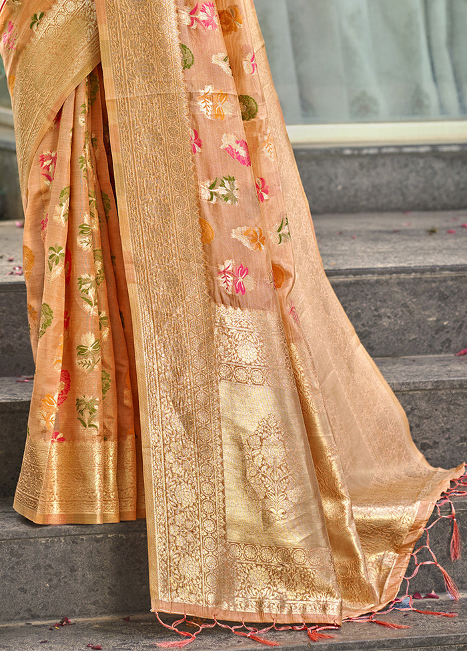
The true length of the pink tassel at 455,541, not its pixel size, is 0.07 m.
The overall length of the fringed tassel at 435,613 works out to 0.07 m.
